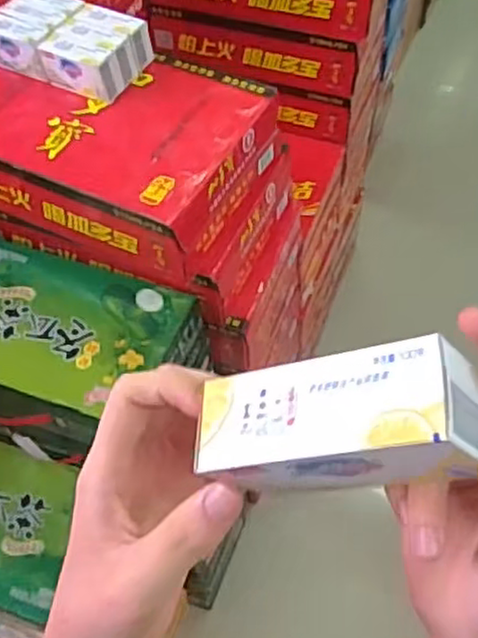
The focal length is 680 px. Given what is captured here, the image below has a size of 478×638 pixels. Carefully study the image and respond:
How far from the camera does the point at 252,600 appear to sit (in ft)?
4.42

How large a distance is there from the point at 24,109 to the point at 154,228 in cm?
27.4

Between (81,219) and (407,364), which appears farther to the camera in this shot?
(81,219)

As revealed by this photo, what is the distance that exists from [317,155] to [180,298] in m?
0.57

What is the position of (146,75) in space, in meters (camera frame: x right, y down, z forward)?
(-0.125, -0.330, 0.914)

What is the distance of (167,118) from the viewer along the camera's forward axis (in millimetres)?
881

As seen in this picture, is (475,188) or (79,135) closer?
(79,135)

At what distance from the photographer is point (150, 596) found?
0.866ft

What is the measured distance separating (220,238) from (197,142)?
0.13 metres

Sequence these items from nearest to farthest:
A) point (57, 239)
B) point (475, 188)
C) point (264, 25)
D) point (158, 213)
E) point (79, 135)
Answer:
point (158, 213) → point (79, 135) → point (57, 239) → point (264, 25) → point (475, 188)

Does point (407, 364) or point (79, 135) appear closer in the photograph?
point (407, 364)

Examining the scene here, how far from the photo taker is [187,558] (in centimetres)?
25.9

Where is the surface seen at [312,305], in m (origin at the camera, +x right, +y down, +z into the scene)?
(0.160, -0.031, 1.472)

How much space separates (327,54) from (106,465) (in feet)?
3.50

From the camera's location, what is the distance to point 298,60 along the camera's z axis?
121.6 cm

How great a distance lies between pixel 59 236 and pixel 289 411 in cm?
75.4

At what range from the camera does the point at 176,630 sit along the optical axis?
1.36 m

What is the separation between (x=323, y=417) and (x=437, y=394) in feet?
0.13

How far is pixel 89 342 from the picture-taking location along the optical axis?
890 mm

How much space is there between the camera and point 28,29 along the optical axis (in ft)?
2.93

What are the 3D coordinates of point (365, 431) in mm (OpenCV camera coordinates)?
(41, 36, 221)

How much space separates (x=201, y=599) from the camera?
136.7 centimetres

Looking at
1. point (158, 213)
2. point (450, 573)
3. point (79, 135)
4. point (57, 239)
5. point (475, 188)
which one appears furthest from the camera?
point (475, 188)
